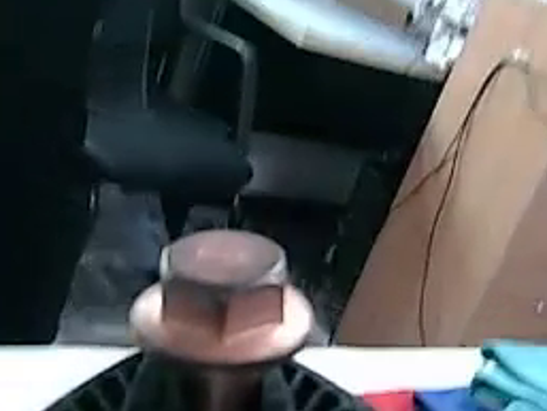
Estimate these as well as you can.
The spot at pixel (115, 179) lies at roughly 1.7 meters from the camera.
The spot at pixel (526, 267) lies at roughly 1.9 meters from the camera.
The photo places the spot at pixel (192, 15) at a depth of 2.2 meters.
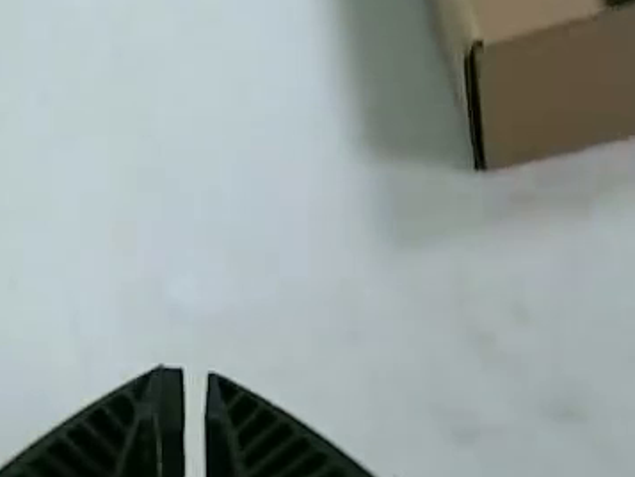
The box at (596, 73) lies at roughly 0.2 meters from the camera.
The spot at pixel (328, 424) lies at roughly 0.2 meters from the camera.
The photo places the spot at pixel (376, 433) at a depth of 0.2 meters.
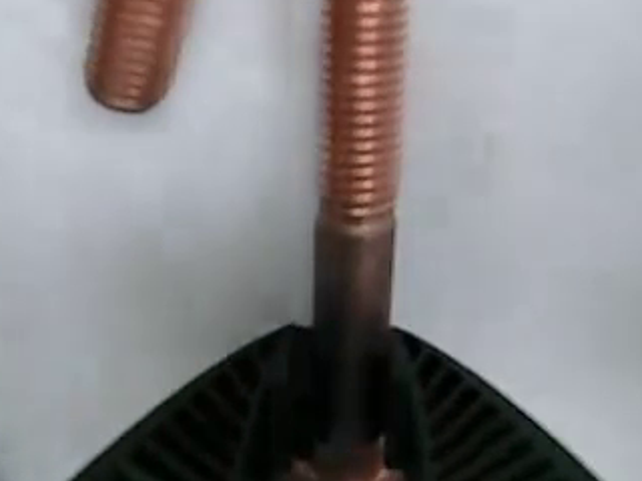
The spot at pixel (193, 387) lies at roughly 0.1 meters from the camera.
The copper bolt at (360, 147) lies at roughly 0.1 meters from the camera.
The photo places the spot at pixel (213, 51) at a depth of 0.1 meters.
